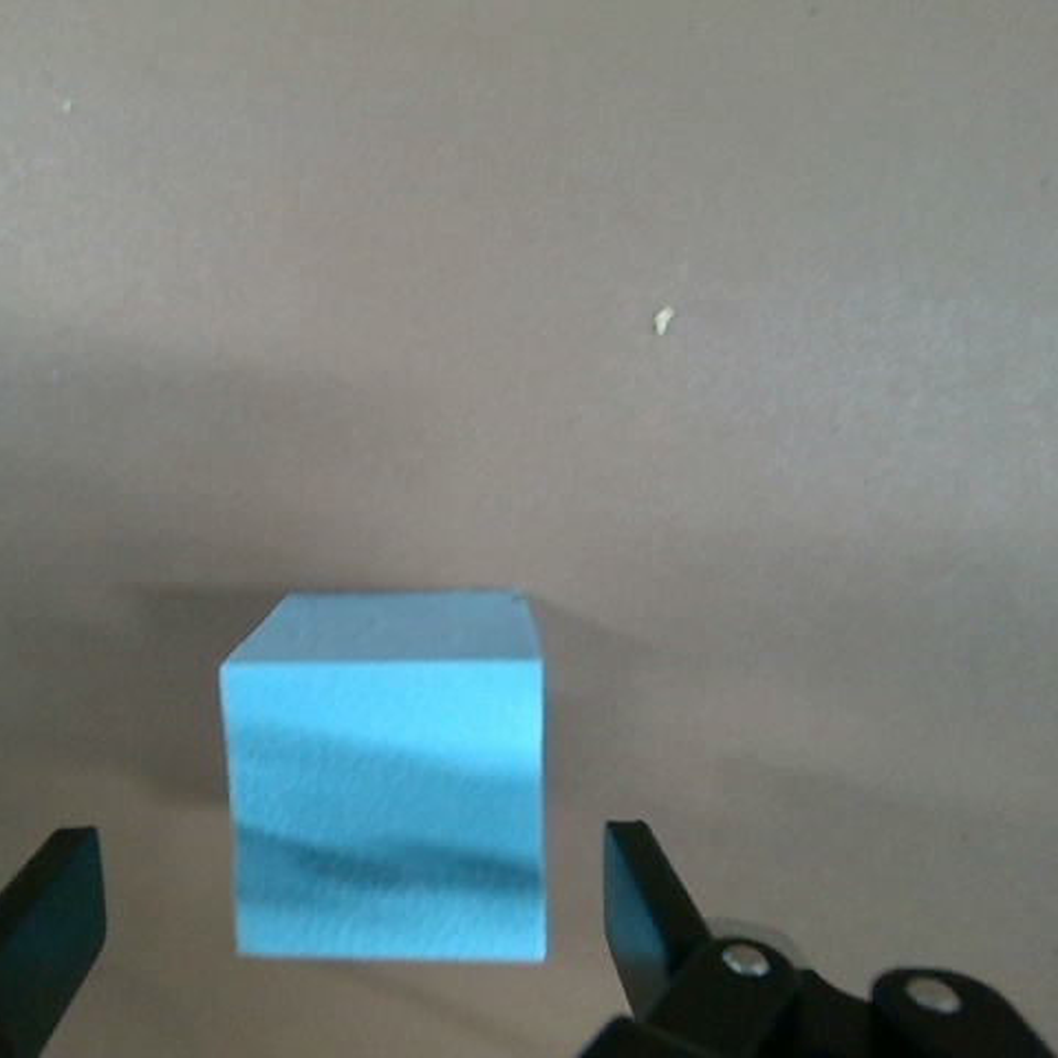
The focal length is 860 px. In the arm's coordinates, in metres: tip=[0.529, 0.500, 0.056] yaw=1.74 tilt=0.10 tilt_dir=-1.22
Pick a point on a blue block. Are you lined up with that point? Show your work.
Blue block: pixel (384, 715)
Spot straight below the gripper: (355, 842)
Offset right in the picture ≈ 0.007 m
Offset up in the picture ≈ 0.029 m
Picture right, in the arm's axes = (cos(yaw), sin(yaw)) = (cos(1.74), sin(1.74)) = (-0.168, 0.986)
Picture up, in the arm's axes = (-sin(yaw), cos(yaw)) = (-0.986, -0.168)
Move = offset right × picture right + offset up × picture up = 0.007 × (-0.168, 0.986) + 0.029 × (-0.986, -0.168) = (-0.030, 0.002) m
Target = tip + move = (0.529, 0.500) + (-0.030, 0.002) = (0.499, 0.502) m
Length of the move = √((-0.030)² + 0.002²) = 0.030 m
Lined up (within 0.02 m)? 0.030 ≥ 0.02, so no
